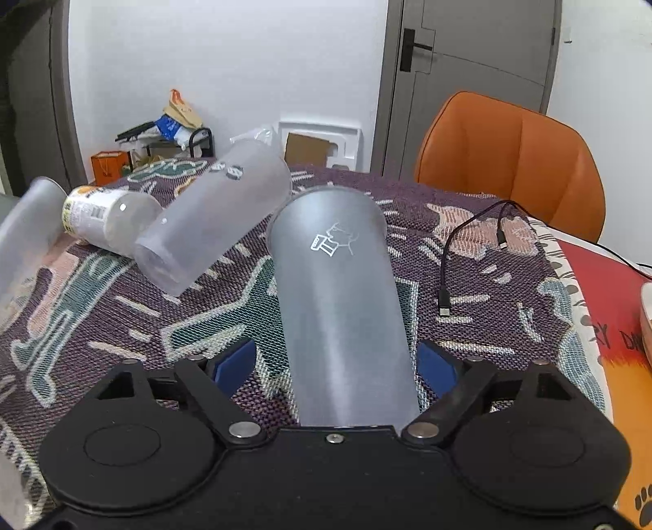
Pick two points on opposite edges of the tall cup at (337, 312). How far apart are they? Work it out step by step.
Real size ~ 6.1 cm
Opposite edges: (282, 322), (399, 301)
Size in the image = sqrt((399 - 282)**2 + (322 - 301)**2) = 119 px
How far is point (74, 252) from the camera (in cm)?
24.2
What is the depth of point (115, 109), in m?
1.602
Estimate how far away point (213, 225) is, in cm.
22.3
